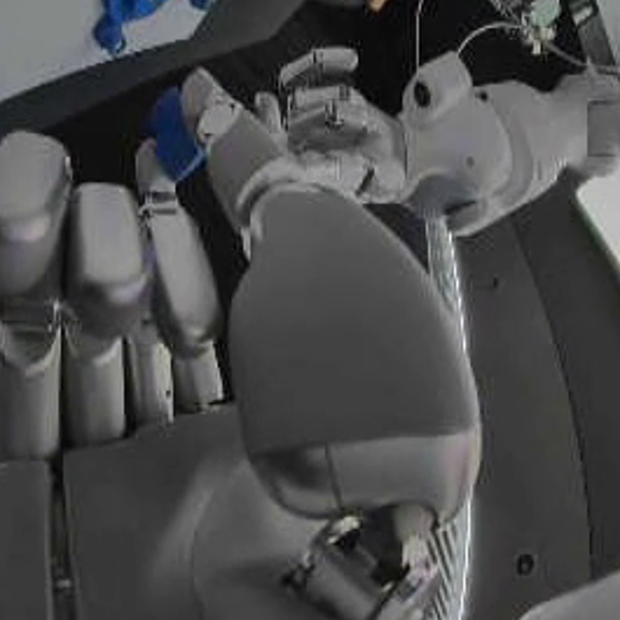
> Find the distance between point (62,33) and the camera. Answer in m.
0.120
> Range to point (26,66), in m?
0.114
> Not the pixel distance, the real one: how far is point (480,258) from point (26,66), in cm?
268.7
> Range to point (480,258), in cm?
233.8
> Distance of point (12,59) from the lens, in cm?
9.9
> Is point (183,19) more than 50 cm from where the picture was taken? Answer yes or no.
no
